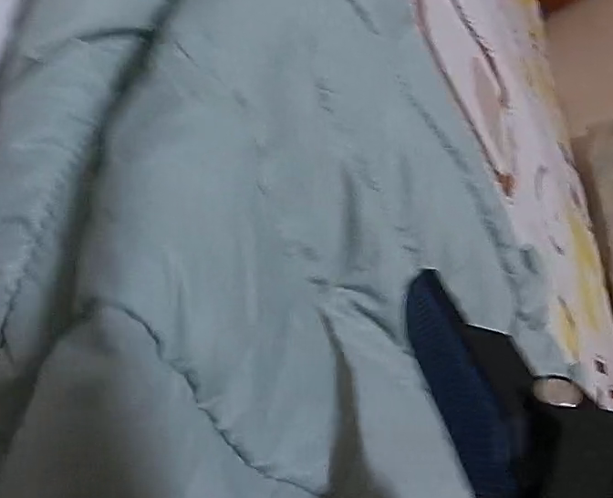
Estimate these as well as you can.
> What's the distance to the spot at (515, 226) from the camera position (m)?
0.535
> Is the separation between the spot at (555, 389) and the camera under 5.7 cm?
No.
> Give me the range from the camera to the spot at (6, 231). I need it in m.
0.090
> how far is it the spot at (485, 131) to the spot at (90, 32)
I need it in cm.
47.5
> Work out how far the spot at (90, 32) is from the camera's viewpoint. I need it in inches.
4.5
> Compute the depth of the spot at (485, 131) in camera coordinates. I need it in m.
0.527
